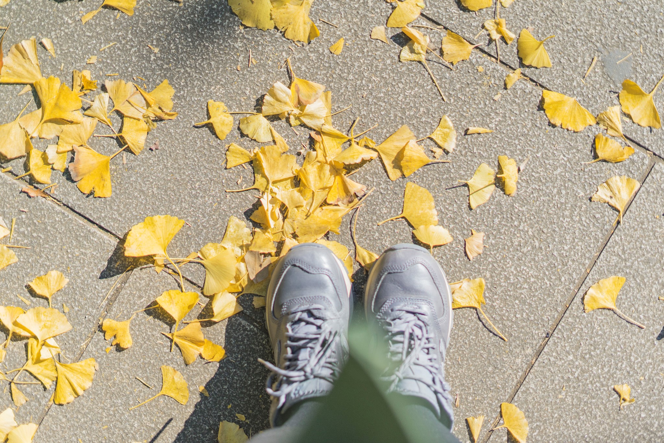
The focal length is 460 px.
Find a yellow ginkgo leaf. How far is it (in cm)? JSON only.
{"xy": [471, 297], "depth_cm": 59.6}
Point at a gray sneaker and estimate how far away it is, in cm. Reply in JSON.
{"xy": [305, 325], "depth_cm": 57.1}
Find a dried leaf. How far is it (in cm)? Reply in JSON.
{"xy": [566, 111], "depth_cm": 60.9}
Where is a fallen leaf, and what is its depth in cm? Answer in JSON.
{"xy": [171, 387], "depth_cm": 59.6}
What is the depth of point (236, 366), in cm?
59.9
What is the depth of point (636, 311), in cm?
61.3
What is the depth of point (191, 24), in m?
0.616
